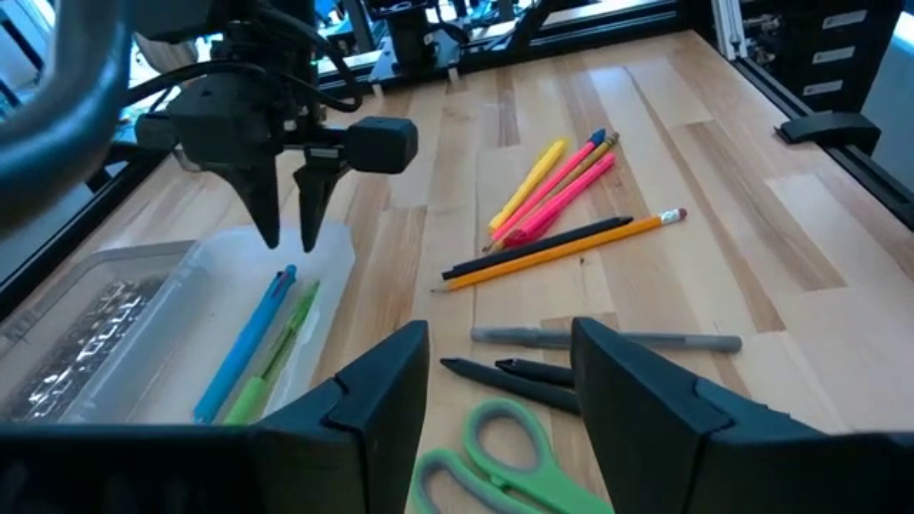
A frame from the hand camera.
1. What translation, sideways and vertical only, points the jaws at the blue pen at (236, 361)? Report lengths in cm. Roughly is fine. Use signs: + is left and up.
16, -11
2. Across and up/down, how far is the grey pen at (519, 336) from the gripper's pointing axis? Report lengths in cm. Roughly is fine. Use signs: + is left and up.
-3, -8
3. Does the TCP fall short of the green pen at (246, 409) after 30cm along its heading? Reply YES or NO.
NO
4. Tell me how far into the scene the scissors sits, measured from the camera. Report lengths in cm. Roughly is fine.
22
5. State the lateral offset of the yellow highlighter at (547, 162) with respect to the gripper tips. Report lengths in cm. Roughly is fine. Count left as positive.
-7
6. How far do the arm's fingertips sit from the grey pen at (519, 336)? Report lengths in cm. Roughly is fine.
18
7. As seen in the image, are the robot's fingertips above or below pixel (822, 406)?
above
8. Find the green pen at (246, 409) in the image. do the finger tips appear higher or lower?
higher
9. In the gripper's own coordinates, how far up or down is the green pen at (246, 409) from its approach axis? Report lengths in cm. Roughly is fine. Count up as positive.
-12
